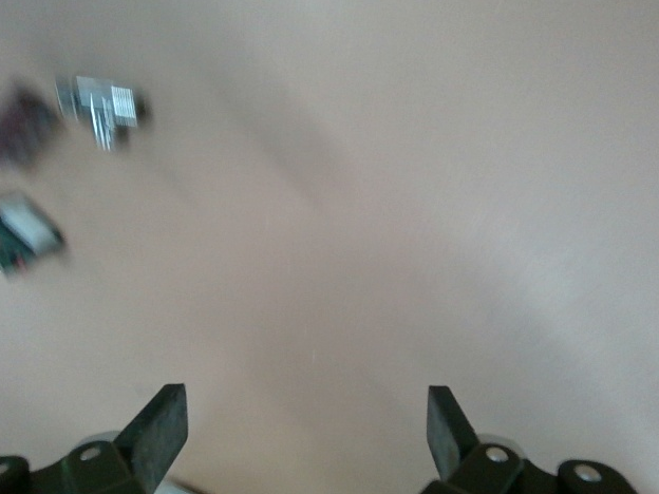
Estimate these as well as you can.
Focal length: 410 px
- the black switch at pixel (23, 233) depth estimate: 0.333 metres
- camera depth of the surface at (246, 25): 0.292 metres
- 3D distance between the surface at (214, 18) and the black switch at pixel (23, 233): 0.230 metres
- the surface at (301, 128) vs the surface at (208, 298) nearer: the surface at (301, 128)
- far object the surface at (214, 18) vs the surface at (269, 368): the surface at (269, 368)
